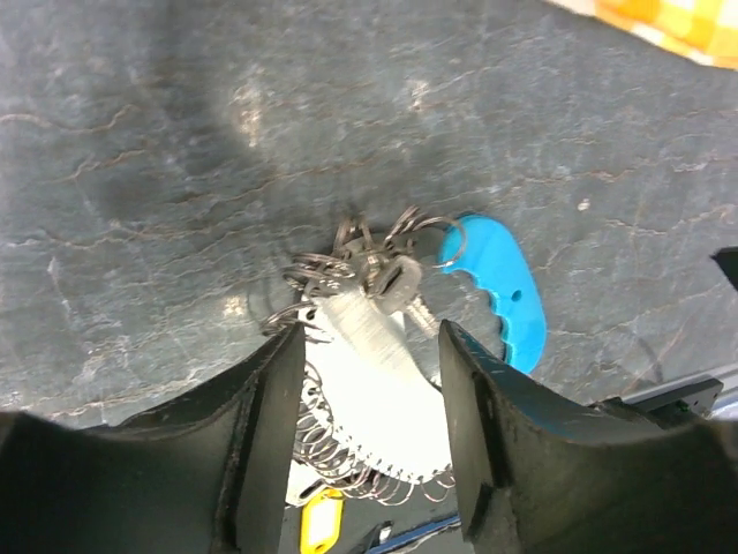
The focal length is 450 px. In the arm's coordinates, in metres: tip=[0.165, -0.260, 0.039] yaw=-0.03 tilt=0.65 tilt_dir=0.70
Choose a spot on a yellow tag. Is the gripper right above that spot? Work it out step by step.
Yellow tag: pixel (321, 513)
Spot straight below the gripper: (328, 293)
Gap right in the image ≈ -0.009 m
Gap up in the image ≈ -0.124 m
Image right, in the arm's axes = (cos(yaw), sin(yaw)) = (cos(-0.03), sin(-0.03)) = (1.000, -0.030)
Image up, in the arm's axes = (-sin(yaw), cos(yaw)) = (0.030, 1.000)
Move = gap right * image right + gap up * image up = -0.009 * (1.000, -0.030) + (-0.124) * (0.030, 1.000) = (-0.013, -0.124) m
Target = tip + move = (0.165, -0.260) + (-0.013, -0.124) = (0.152, -0.384) m
Distance to move = sqrt((-0.013)^2 + (-0.124)^2) = 0.125 m
Lined up (within 0.02 m)? 0.125 >= 0.02, so no
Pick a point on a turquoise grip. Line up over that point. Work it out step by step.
Turquoise grip: pixel (492, 260)
Spot straight below the gripper: (328, 293)
Gap right in the image ≈ 0.079 m
Gap up in the image ≈ -0.001 m
Image right, in the arm's axes = (cos(yaw), sin(yaw)) = (cos(-0.03), sin(-0.03)) = (1.000, -0.030)
Image up, in the arm's axes = (-sin(yaw), cos(yaw)) = (0.030, 1.000)
Move = gap right * image right + gap up * image up = 0.079 * (1.000, -0.030) + (-0.001) * (0.030, 1.000) = (0.079, -0.003) m
Target = tip + move = (0.165, -0.260) + (0.079, -0.003) = (0.244, -0.263) m
Distance to move = sqrt(0.079^2 + (-0.003)^2) = 0.079 m
Already lined up (within 0.02 m)? 0.079 >= 0.02, so no
